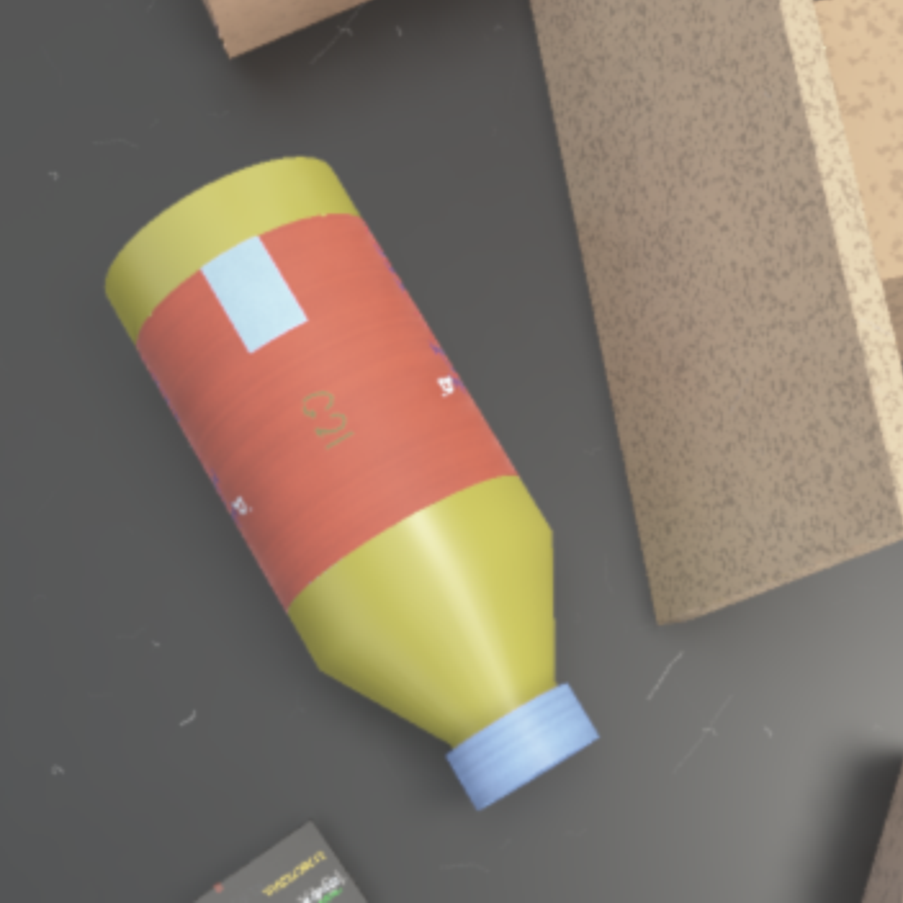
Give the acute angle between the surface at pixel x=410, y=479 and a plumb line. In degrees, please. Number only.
76
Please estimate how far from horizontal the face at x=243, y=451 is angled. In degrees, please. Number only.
43
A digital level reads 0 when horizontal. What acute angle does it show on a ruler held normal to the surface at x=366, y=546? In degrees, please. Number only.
75
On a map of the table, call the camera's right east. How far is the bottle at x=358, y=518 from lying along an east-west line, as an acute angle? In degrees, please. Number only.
60
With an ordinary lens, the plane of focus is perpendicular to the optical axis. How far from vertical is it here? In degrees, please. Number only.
77
